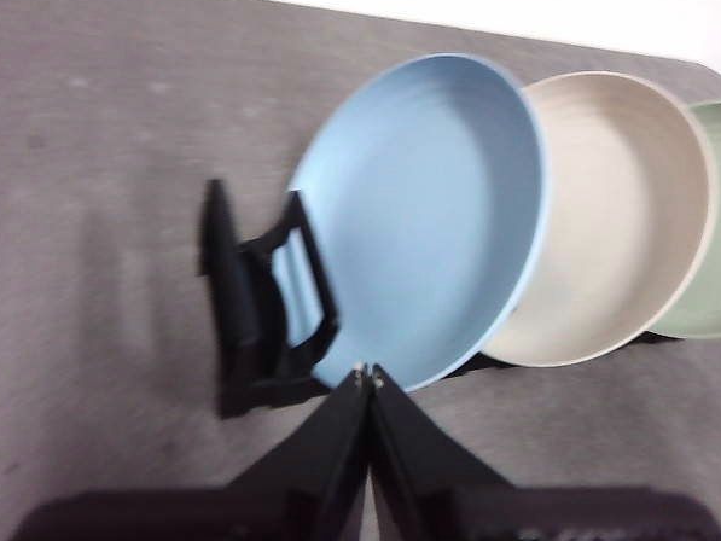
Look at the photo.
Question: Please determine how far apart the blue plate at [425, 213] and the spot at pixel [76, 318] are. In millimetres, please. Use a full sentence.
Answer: The spot at pixel [76, 318] lies at a distance from the blue plate at [425, 213] of about 219 mm.

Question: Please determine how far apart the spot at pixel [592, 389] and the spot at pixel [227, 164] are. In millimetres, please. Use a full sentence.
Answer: The spot at pixel [227, 164] lies at a distance from the spot at pixel [592, 389] of about 340 mm.

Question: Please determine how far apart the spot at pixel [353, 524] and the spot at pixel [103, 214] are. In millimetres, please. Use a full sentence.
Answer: The spot at pixel [103, 214] lies at a distance from the spot at pixel [353, 524] of about 348 mm.

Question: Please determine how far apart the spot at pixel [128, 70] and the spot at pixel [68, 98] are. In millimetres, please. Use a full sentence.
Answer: The spot at pixel [68, 98] lies at a distance from the spot at pixel [128, 70] of about 67 mm.

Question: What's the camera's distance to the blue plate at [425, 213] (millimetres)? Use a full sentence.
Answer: The distance between the camera and the blue plate at [425, 213] comes out to 330 mm.

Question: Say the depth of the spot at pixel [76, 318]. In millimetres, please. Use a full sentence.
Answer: The camera is separated from the spot at pixel [76, 318] by 334 mm.

